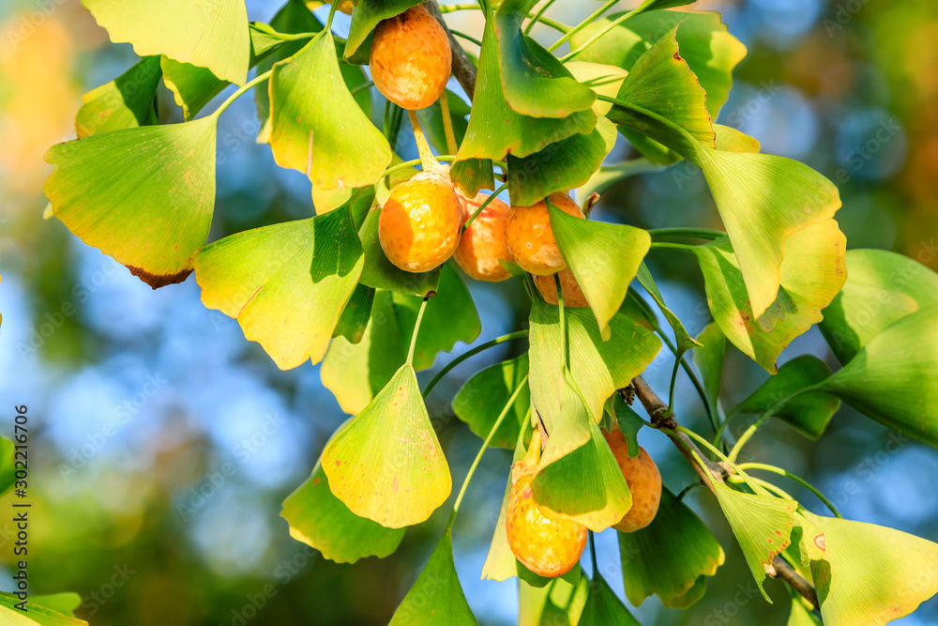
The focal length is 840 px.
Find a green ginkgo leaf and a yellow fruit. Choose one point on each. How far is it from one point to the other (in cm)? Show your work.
Green ginkgo leaf: pixel (506, 123), depth: about 18.5 cm
Yellow fruit: pixel (537, 528), depth: about 20.5 cm
Offset in the image plane: about 9.5 cm
Depth offset = 20.5 - 18.5 = 2.0 cm
Straight-line distance = sqrt(offset in the image plane^2 + depth offset^2) = sqrt(9.5^2 + 2.0^2) = 9.7 cm
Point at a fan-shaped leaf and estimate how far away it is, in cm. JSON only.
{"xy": [139, 194], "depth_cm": 20.3}
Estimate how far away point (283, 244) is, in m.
0.217
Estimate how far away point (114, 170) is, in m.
0.202
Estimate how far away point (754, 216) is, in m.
0.193
